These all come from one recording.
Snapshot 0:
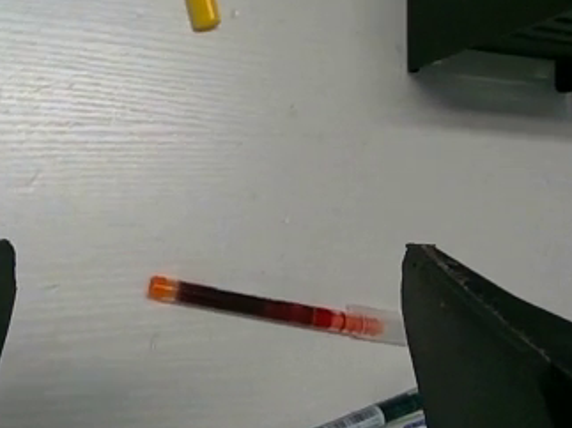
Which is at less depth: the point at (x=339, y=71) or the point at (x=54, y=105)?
point at (x=54, y=105)
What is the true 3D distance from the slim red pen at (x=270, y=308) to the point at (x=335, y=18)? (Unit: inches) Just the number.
5.7
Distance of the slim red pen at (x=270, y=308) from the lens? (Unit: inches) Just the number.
12.4
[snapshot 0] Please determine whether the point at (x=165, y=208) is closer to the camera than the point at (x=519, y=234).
Yes.
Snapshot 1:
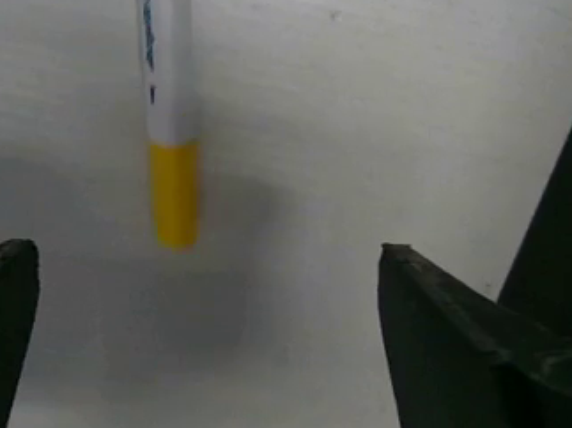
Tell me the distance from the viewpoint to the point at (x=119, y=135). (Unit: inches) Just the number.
7.4
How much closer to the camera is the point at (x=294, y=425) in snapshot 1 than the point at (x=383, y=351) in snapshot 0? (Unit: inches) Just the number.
4.3
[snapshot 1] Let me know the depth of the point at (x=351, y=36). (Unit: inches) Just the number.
7.5
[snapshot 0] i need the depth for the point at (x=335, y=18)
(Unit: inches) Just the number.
13.4
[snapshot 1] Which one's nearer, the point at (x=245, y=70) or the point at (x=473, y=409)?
point at (x=473, y=409)
